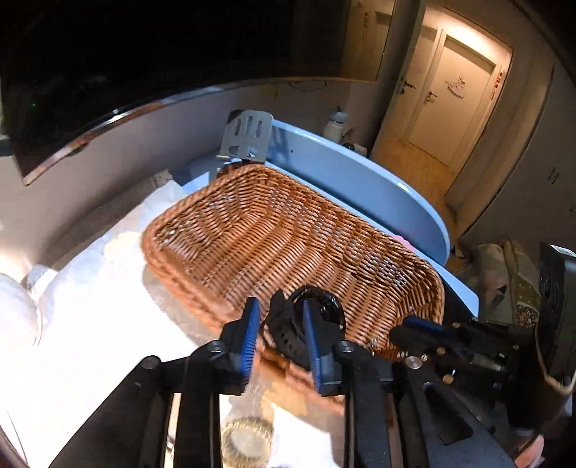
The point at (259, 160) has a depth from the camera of 30.0 cm.
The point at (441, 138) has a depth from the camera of 243.6 cm.
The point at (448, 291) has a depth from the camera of 26.7 cm.
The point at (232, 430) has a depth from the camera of 14.6 cm.
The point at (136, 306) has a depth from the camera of 20.1 cm.
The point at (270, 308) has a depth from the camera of 16.4 cm.
